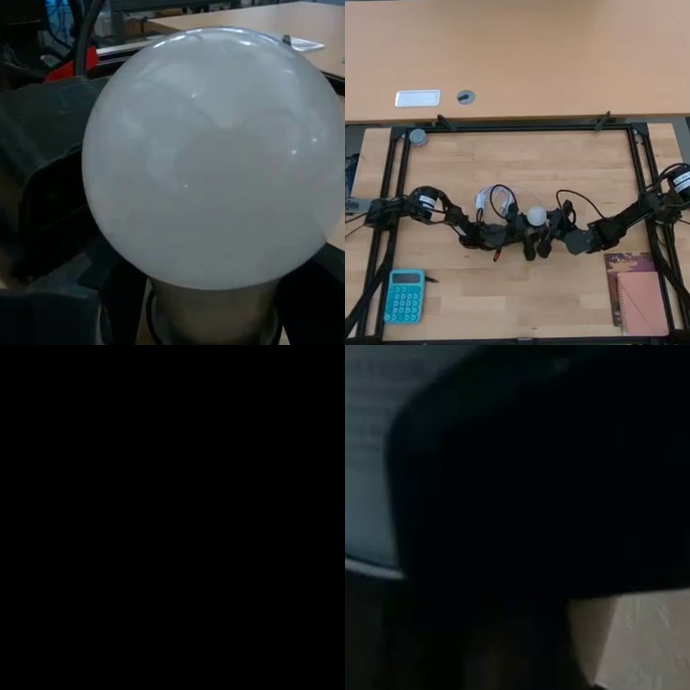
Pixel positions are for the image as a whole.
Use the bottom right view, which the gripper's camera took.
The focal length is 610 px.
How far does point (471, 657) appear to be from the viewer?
6.2cm

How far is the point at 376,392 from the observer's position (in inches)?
2.05

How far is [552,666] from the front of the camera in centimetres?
6.8

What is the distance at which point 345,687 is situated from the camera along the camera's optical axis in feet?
0.21

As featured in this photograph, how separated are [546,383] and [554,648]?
0.03 m

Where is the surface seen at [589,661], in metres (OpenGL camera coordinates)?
(0.008, -0.017, -0.074)

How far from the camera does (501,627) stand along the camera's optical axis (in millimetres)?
62

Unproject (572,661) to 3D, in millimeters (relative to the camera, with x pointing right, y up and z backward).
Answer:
(6, -16, -70)

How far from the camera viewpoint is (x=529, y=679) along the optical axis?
0.218 ft

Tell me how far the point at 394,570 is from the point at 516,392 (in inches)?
0.81

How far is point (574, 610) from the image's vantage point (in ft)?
0.21

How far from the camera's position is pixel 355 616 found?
0.193ft

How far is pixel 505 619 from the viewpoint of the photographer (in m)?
0.06

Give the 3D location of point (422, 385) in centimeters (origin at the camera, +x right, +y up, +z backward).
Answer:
(-0.8, 1.1, -5.2)
